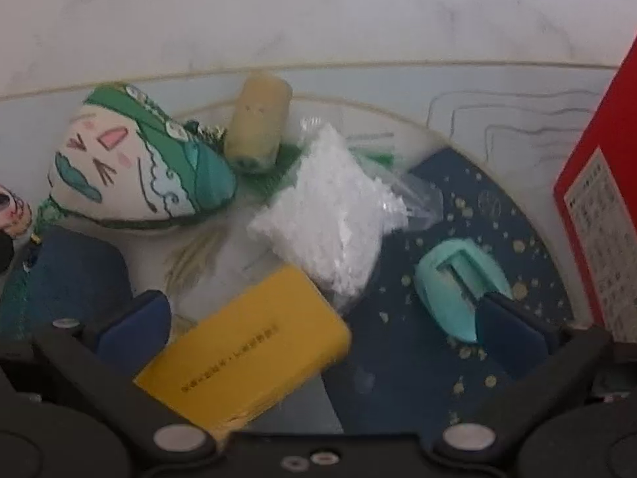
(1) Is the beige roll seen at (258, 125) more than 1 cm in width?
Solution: Yes.
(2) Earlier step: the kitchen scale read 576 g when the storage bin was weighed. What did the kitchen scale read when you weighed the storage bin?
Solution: The kitchen scale read 576 g.
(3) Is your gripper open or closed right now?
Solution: Open
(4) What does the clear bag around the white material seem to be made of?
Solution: Plastic
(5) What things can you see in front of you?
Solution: Green pouch with a face, beige cylinder, bag of white material, yellow box, teal object, red box
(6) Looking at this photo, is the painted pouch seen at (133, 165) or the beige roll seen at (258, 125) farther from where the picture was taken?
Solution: That would be the beige roll.
